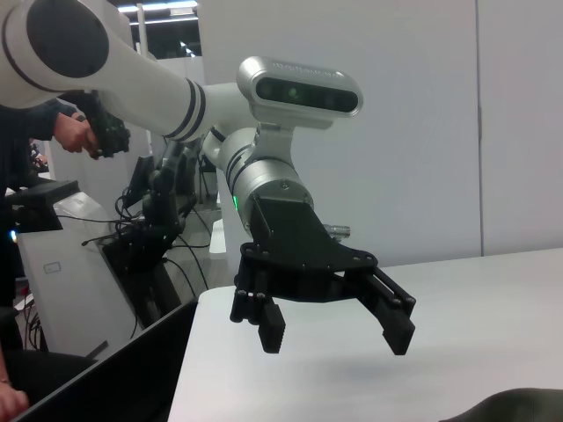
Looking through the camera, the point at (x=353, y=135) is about 78.5 centimeters away.
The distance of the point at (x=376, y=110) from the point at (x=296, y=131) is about 11.9 centimeters.
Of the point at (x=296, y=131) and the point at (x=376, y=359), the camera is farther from the point at (x=296, y=131).
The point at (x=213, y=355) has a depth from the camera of 58.0 centimeters.
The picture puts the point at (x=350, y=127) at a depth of 78.2 centimeters.
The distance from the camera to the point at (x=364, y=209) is 81.4 centimeters.
